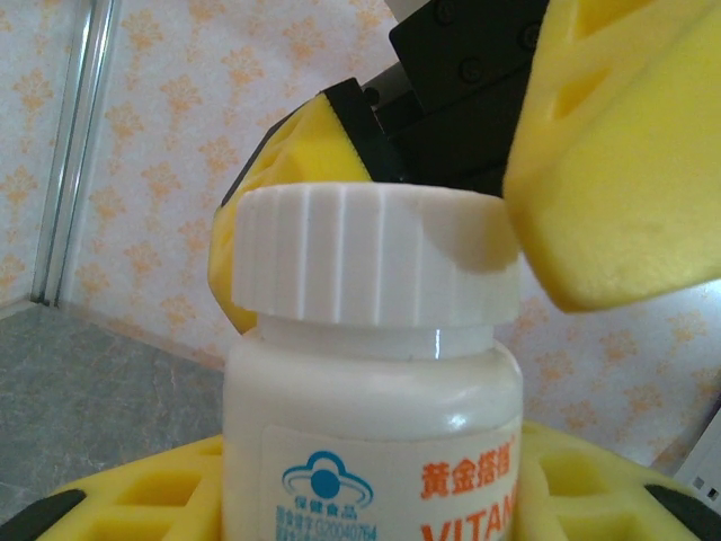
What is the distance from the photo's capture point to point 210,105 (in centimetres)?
60.6

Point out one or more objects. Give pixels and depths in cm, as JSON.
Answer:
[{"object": "white bottle", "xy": [372, 429], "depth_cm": 4.5}]

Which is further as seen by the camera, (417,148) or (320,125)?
(417,148)

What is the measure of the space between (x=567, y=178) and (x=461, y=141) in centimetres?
9.4

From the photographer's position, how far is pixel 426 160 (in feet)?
0.446

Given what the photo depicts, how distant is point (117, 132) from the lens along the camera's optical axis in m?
0.624

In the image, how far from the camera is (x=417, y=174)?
5.51 inches

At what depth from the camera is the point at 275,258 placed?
0.050 metres

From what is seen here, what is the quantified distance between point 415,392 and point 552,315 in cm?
65.7

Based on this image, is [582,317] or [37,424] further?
[582,317]

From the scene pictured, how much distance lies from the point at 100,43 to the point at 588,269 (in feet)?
2.351

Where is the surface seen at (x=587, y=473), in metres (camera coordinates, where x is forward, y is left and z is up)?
(0.065, -0.035, -0.030)

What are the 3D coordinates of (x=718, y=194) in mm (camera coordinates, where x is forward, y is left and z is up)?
(39, -32, 7)

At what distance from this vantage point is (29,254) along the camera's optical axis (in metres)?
0.635

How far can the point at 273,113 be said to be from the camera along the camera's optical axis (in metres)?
0.602

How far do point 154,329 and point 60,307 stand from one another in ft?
0.500

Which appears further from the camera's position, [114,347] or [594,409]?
[594,409]

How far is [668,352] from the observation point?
0.641 meters
